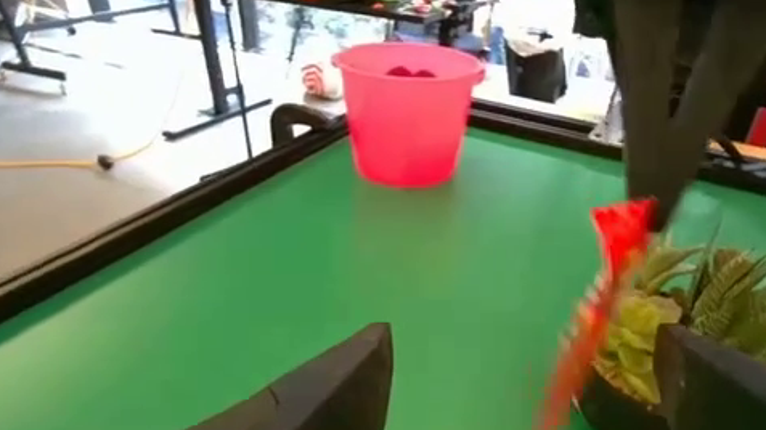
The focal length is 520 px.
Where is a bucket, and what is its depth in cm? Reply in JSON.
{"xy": [407, 108], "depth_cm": 48.2}
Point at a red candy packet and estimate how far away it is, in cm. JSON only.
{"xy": [623, 219], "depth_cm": 12.7}
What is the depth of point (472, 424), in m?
0.30
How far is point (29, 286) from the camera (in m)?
0.35
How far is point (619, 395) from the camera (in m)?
0.25
